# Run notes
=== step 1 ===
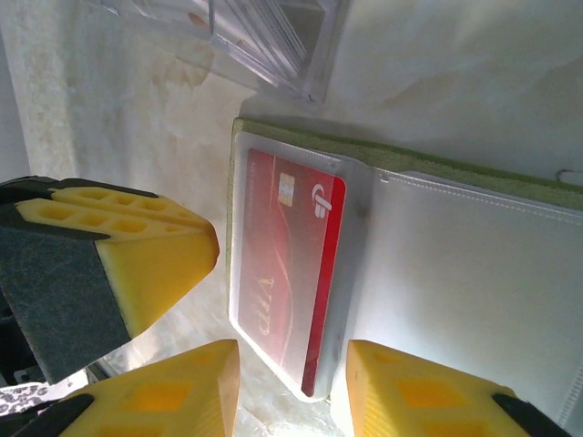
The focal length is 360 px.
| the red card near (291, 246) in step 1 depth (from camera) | 12.9 cm |
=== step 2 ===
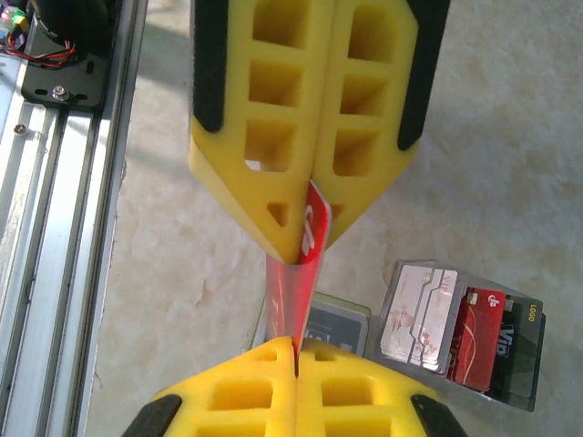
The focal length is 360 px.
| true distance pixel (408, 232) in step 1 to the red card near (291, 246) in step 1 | 4.5 cm |
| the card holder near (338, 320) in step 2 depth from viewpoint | 33.4 cm |
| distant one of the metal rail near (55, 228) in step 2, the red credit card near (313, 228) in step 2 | the metal rail |
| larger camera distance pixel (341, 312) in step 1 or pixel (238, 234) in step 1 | pixel (238, 234) in step 1 |
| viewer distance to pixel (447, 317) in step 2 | 31.7 cm |
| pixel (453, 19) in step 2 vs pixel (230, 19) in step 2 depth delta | 45.2 cm |
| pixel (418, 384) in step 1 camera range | 7.0 cm |
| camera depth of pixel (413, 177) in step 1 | 10.1 cm |
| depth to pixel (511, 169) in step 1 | 8.8 cm |
